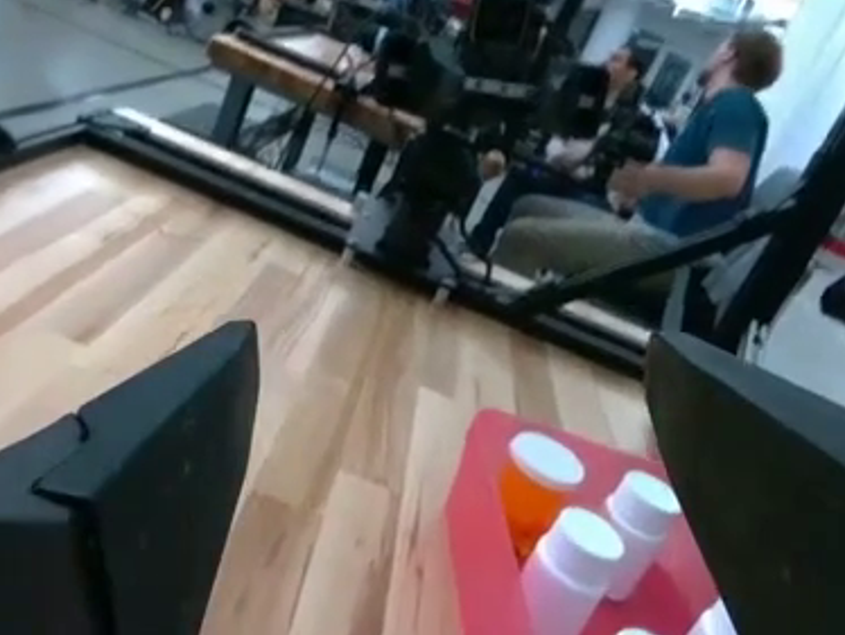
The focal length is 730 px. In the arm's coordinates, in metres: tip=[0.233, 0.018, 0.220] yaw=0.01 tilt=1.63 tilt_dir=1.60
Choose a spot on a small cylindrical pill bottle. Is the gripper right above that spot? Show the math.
Small cylindrical pill bottle: pixel (565, 572)
Going straight down, the gripper lands: below the picture
Error right in the picture ≈ 0.147 m
Error up in the picture ≈ 0.203 m
Picture right, in the arm's axes = (cos(yaw), sin(yaw)) = (cos(0.01), sin(0.01)) = (1.000, 0.010)
Picture up, in the arm's axes = (-sin(yaw), cos(yaw)) = (-0.010, 1.000)
Move = error right × picture right + error up × picture up = 0.147 × (1.000, 0.010) + 0.203 × (-0.010, 1.000) = (0.145, 0.204) m
Target = tip + move = (0.233, 0.018) + (0.145, 0.204) = (0.378, 0.222) m
Distance to move = √(0.145² + 0.204²) = 0.250 m
Lined up (within 0.02 m)? 0.250 ≥ 0.02, so no
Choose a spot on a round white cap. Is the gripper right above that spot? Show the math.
Round white cap: pixel (545, 459)
Going straight down, the gripper lands: below the picture
Error right in the picture ≈ 0.142 m
Error up in the picture ≈ 0.274 m
Picture right, in the arm's axes = (cos(yaw), sin(yaw)) = (cos(0.01), sin(0.01)) = (1.000, 0.010)
Picture up, in the arm's axes = (-sin(yaw), cos(yaw)) = (-0.010, 1.000)
Move = error right × picture right + error up × picture up = 0.142 × (1.000, 0.010) + 0.274 × (-0.010, 1.000) = (0.139, 0.275) m
Target = tip + move = (0.233, 0.018) + (0.139, 0.275) = (0.372, 0.293) m
Distance to move = √(0.139² + 0.275²) = 0.308 m
Lined up (within 0.02 m)? 0.308 ≥ 0.02, so no
